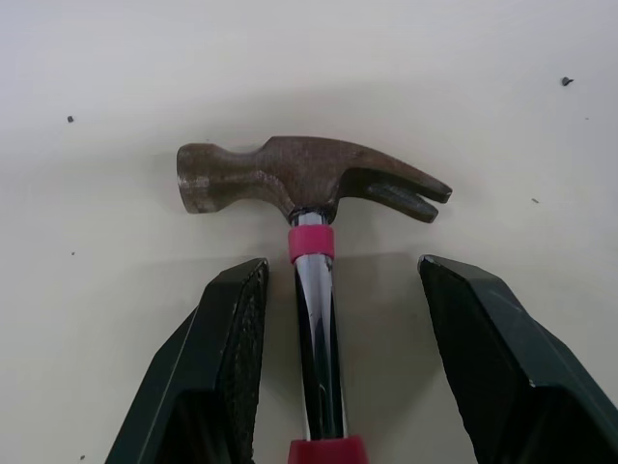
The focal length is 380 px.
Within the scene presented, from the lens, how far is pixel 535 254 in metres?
0.106

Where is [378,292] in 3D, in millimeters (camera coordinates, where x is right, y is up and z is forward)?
(18, -16, 104)

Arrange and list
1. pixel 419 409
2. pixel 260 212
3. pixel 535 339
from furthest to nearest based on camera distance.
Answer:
pixel 260 212 → pixel 419 409 → pixel 535 339

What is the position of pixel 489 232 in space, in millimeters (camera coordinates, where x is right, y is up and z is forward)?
(51, 0, 109)

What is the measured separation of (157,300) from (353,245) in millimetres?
56

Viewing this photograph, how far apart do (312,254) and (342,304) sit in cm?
1.9

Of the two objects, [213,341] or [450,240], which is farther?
[450,240]

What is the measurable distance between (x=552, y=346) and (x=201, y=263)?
0.085 meters

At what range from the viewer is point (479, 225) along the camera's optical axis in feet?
0.360

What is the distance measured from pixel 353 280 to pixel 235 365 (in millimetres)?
47

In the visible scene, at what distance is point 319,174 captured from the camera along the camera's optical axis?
0.099 metres

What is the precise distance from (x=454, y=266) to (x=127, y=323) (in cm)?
8.4

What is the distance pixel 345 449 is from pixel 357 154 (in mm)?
70

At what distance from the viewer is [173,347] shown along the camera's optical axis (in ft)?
0.217

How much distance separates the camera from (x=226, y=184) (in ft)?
0.331

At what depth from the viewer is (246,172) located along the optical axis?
0.101m

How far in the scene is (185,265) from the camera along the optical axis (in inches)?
4.20

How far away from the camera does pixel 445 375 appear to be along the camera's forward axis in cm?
9.4

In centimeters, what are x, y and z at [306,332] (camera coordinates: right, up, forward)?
(-0.1, -2.2, 8.7)

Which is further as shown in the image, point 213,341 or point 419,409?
point 419,409

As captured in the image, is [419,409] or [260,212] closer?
[419,409]

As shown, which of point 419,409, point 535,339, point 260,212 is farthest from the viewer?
point 260,212

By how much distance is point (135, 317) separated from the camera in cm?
10.0
